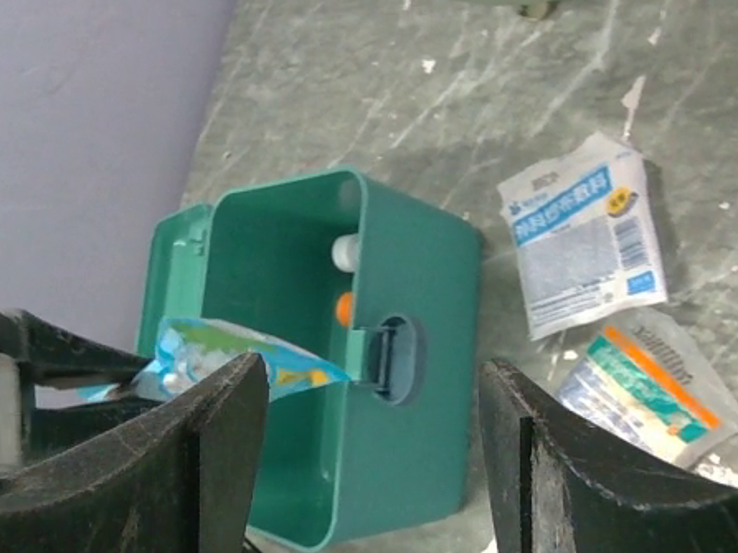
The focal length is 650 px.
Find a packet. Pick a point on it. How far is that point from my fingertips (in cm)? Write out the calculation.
Where the fingertips would meet: at (383, 360), depth ≈ 14.9 cm
Packet: at (577, 213), depth ≈ 38.9 cm
Ahead = object depth - fingertip depth = 38.9 - 14.9 = 24.0 cm
Right of the fingertips ≈ 11.1 cm
Down from the fingertips ≈ -6.1 cm
Total distance = √(ahead² + right² + down²) = √(24.0² + 11.1² + (-6.1)²) = 27.1 cm
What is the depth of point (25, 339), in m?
0.255
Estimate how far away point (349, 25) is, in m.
0.588
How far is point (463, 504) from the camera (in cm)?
43.3
